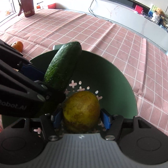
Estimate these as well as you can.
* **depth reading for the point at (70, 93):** 20.3 centimeters
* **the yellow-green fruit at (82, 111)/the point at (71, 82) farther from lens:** the point at (71, 82)
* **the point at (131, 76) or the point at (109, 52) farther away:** the point at (109, 52)
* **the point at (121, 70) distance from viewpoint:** 25.1 centimeters
